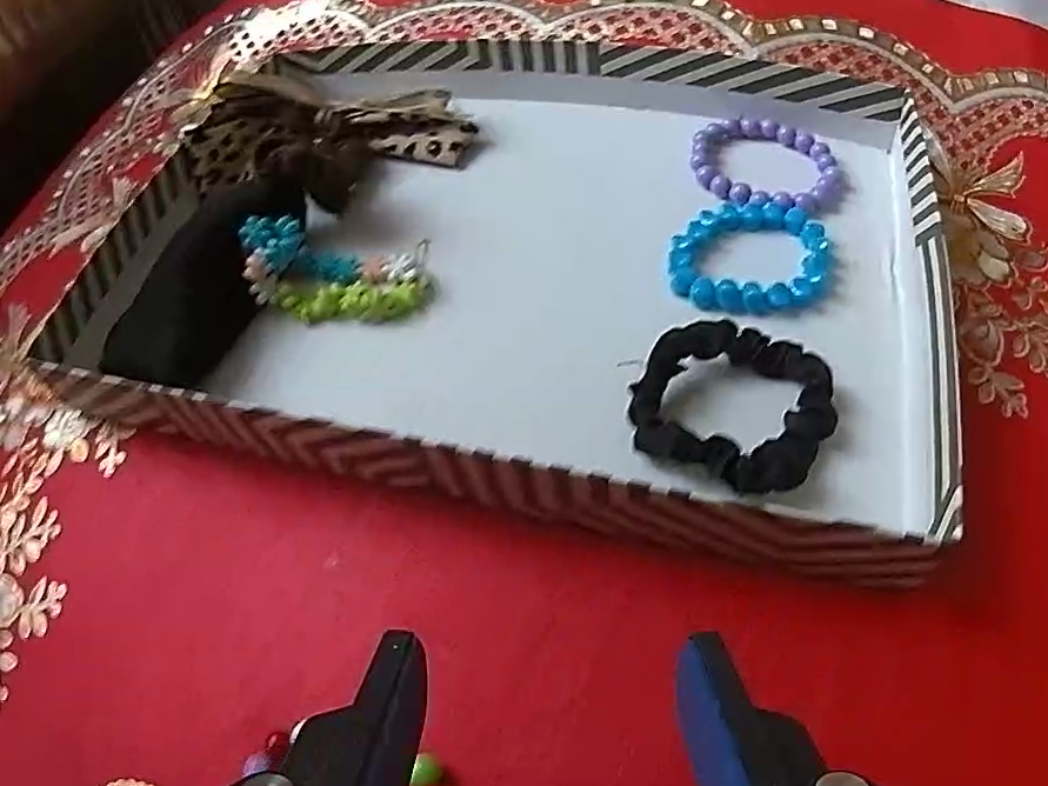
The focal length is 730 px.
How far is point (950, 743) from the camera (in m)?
0.17
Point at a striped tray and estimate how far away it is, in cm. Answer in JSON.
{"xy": [484, 470], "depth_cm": 19.3}
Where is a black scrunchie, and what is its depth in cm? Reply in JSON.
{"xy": [778, 465], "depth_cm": 19.9}
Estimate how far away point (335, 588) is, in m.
0.21
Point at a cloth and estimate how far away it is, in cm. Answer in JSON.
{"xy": [235, 608], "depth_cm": 21.2}
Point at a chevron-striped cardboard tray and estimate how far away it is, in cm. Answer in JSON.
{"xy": [496, 395], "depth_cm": 24.0}
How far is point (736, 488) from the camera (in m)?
0.20
